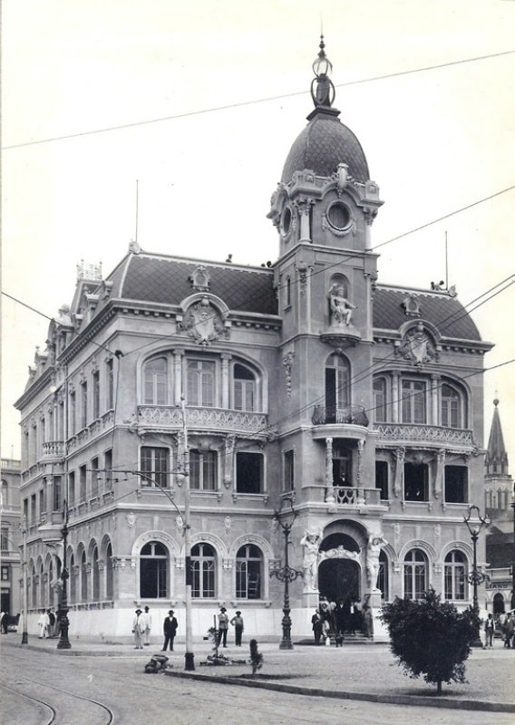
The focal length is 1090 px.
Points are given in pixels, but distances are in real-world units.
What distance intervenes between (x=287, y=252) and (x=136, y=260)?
7.48 m

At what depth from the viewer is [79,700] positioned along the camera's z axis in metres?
23.2

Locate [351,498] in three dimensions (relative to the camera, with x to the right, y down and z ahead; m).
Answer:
(4.45, 6.47, 51.94)

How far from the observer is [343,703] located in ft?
70.2

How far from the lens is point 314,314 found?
174 feet

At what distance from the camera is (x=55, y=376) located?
63219 mm

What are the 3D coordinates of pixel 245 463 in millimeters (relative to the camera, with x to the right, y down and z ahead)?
(-604, 4989, 54031)

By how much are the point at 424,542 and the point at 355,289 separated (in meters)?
13.5

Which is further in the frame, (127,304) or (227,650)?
(127,304)

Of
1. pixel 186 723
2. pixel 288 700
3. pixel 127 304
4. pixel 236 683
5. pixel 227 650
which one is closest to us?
pixel 186 723

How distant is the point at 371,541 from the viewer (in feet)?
170

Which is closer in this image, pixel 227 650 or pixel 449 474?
pixel 227 650

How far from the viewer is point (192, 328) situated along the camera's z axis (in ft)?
172

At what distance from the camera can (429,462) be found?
2256 inches

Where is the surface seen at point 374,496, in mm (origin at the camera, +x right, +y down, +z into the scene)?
(5600, 6428, 52625)

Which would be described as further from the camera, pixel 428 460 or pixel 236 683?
pixel 428 460

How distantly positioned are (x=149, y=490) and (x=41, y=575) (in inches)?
729

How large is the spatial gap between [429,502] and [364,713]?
37.9 m

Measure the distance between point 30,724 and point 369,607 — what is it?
33.9m

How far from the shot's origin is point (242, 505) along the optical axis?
53.2 metres

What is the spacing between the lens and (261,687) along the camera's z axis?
25359 millimetres

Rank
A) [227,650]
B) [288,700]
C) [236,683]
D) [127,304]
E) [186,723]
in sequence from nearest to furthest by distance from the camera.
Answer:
[186,723] < [288,700] < [236,683] < [227,650] < [127,304]

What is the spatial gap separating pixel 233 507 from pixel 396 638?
101 ft
